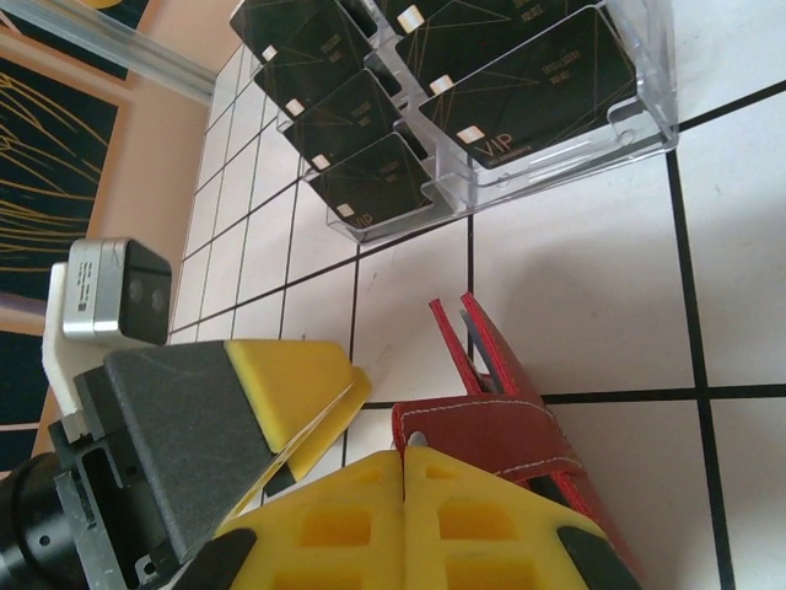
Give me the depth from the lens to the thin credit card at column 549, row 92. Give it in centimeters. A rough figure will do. Approximately 20 centimeters.
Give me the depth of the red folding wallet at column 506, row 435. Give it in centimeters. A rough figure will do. Approximately 12 centimeters.
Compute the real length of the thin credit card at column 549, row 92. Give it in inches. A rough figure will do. Approximately 3 inches.
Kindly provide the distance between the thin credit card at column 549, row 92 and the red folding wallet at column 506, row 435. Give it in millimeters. Approximately 144 millimeters.
